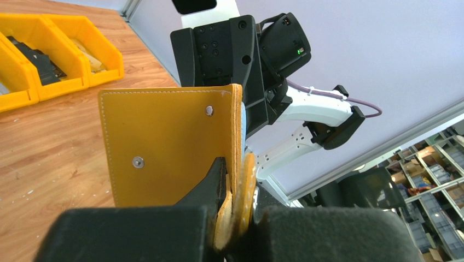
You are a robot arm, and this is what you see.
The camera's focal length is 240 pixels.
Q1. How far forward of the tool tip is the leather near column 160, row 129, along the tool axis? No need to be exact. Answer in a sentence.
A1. Looking down the gripper's axis, the fingertips are behind the leather near column 160, row 129 by 1 cm.

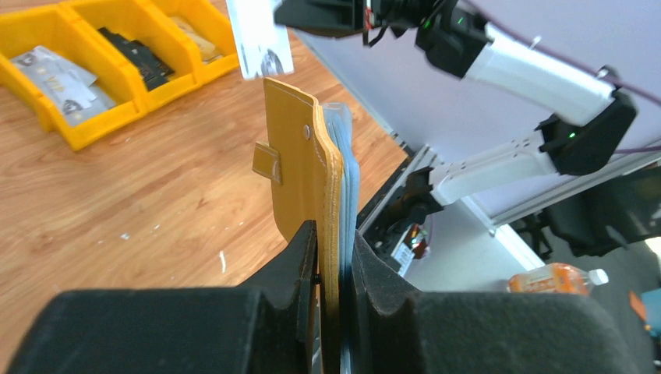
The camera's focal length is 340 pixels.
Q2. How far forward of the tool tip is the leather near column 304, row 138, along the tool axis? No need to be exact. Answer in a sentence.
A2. Looking down the gripper's axis, the fingertips are behind the leather near column 304, row 138 by 3 cm.

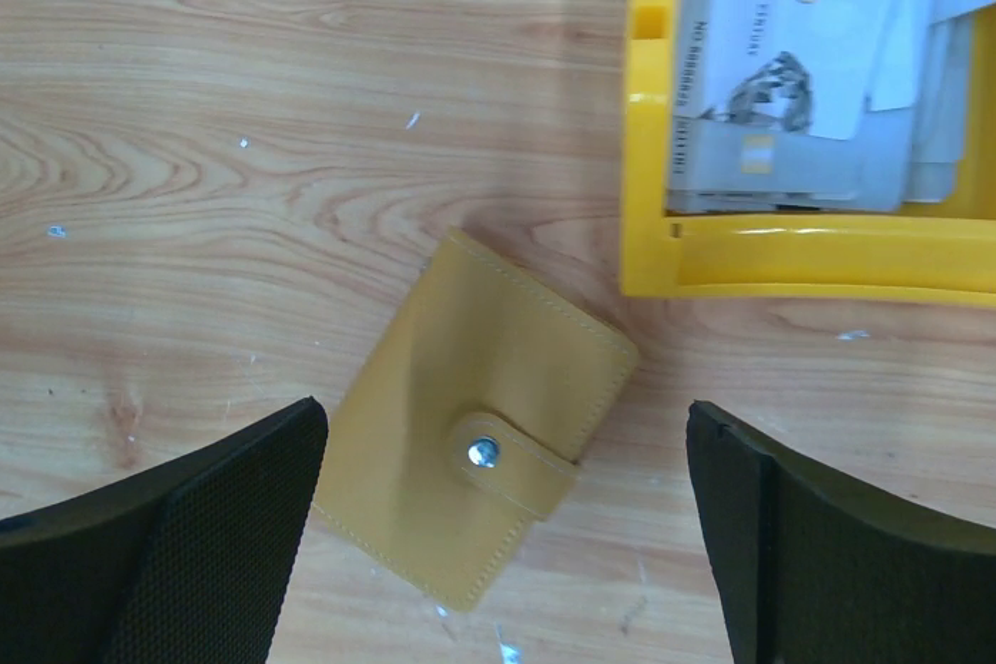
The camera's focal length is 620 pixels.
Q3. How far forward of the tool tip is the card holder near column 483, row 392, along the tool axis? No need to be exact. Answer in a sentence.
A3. Looking down the gripper's axis, the fingertips are behind the card holder near column 483, row 392 by 3 cm.

